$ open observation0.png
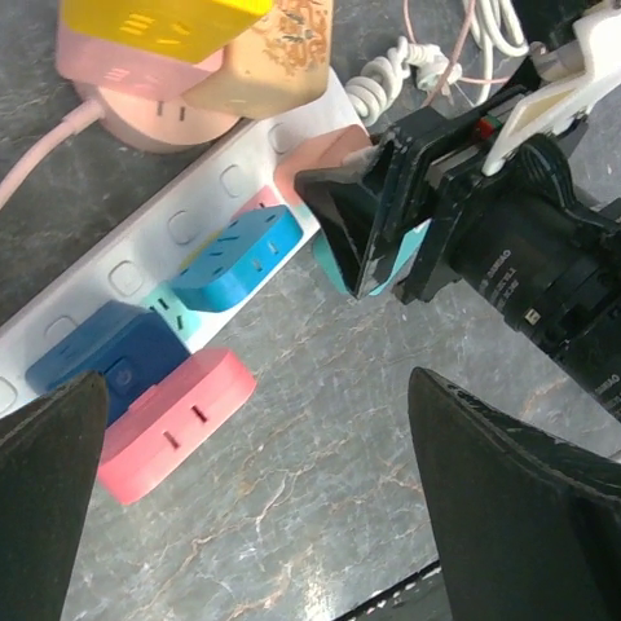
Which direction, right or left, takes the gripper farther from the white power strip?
Right
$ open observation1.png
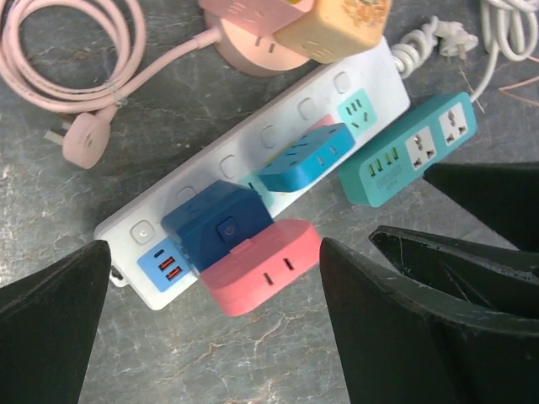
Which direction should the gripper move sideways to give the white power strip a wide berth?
Left
